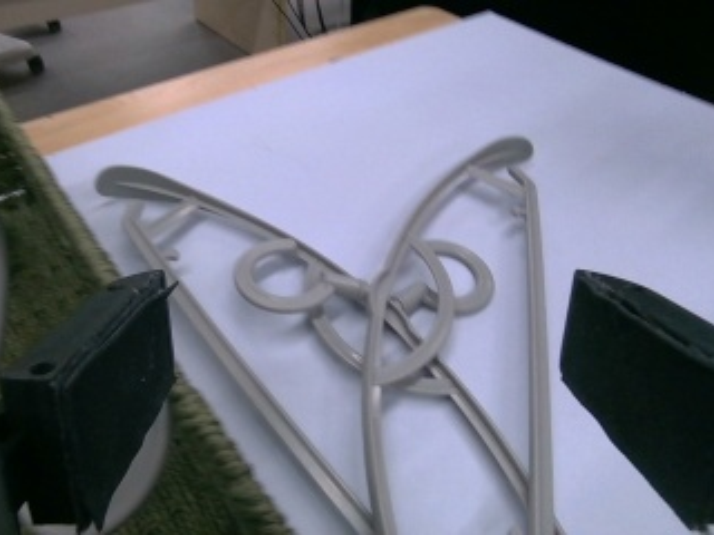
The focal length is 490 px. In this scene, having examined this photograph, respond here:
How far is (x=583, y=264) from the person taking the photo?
363 mm

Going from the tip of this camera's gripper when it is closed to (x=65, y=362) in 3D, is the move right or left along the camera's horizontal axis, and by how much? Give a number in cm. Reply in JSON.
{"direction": "left", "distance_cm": 3.8}

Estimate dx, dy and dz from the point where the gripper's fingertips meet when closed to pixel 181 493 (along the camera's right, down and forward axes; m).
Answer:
(-0.081, 0.097, 0.103)

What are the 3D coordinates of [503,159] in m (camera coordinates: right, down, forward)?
(0.125, -0.093, 0.428)

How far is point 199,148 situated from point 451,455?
30.9 centimetres

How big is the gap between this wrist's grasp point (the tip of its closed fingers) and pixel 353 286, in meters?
0.190

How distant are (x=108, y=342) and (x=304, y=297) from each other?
21.9 cm

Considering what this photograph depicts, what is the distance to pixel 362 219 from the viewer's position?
366 mm

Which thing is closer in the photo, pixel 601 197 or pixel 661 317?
pixel 661 317

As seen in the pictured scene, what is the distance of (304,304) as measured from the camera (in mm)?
284

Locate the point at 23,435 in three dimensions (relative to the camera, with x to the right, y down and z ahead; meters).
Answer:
(-0.043, 0.022, 0.058)

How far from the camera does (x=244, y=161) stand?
0.397 meters

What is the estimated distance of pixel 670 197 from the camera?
429 millimetres

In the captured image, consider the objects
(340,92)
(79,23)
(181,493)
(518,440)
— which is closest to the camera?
(181,493)

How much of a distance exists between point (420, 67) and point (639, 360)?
0.529m

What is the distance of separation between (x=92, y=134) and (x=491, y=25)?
519 mm

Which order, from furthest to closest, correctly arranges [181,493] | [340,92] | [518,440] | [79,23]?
[79,23], [340,92], [518,440], [181,493]

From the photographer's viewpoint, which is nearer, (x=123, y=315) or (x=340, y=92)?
(x=123, y=315)

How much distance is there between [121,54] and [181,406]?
1.951 meters

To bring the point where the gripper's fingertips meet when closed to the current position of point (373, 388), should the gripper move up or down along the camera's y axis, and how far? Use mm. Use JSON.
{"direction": "down", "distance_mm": 58}

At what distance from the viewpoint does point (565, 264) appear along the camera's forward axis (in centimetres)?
36.0

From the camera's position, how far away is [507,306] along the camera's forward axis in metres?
0.326

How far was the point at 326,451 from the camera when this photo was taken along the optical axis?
24.4 centimetres

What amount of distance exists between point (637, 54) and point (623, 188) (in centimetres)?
44.8

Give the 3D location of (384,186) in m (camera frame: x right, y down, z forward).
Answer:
(0.022, -0.066, 0.397)

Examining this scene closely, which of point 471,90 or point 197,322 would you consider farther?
point 471,90

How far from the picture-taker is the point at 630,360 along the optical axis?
3.18 inches
